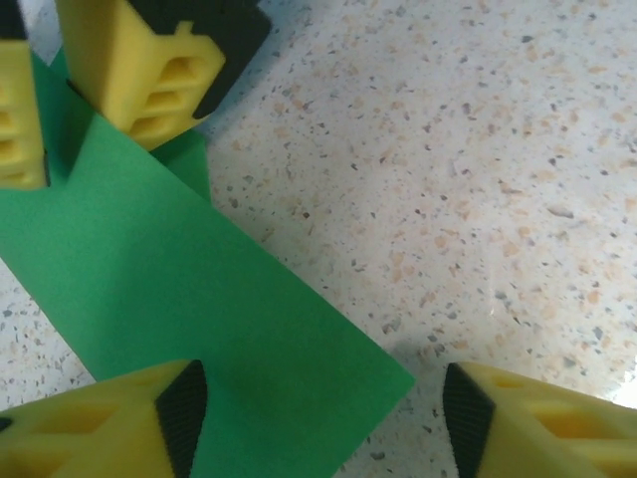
* **delta to the green sheet at (144,278) (gripper frame) (cm; count right and up and forward as positive):** -5, 1, 2
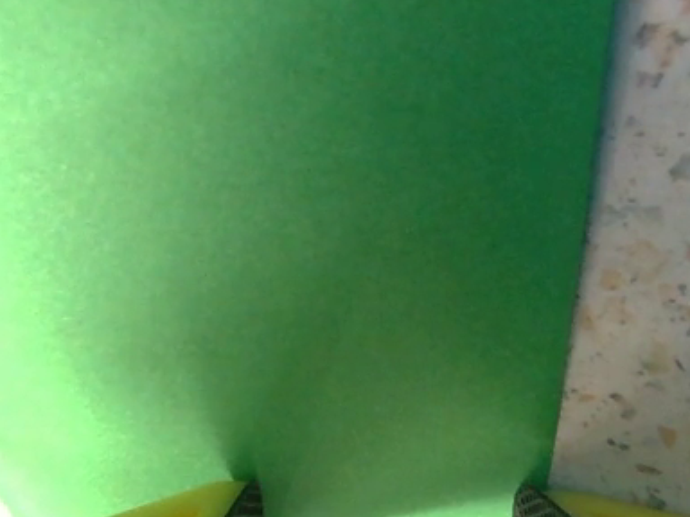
* **delta to the green sheet at (202,112) (gripper frame) (cm; use signs: + is right and up and forward):** -3, 5, 2
